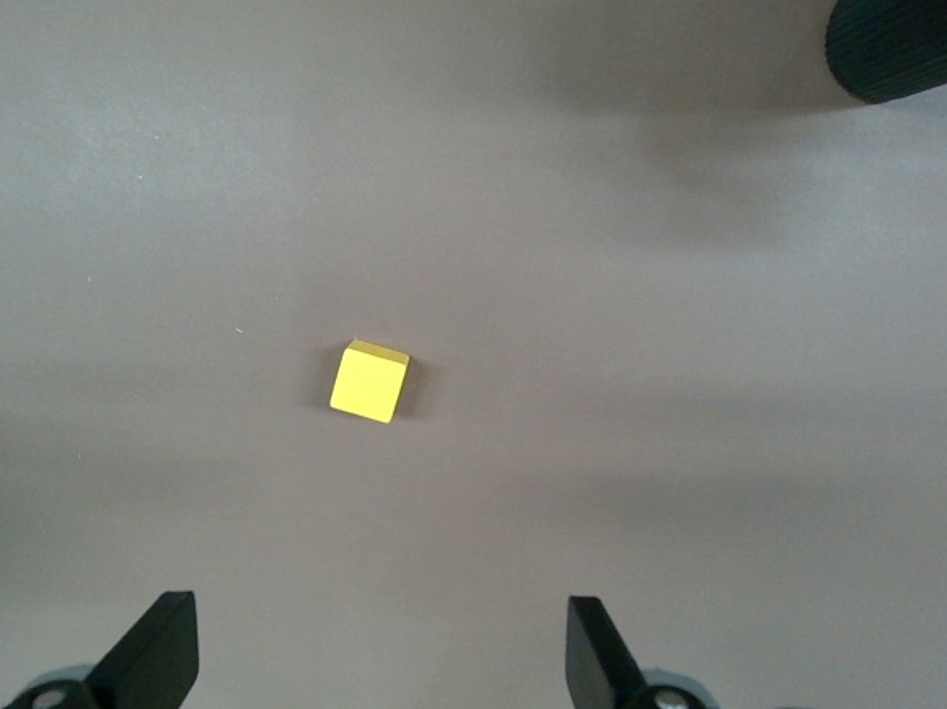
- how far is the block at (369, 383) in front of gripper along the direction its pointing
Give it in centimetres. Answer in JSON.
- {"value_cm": 33.2}
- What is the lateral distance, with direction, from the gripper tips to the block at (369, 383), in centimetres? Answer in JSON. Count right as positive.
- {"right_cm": -3.3}
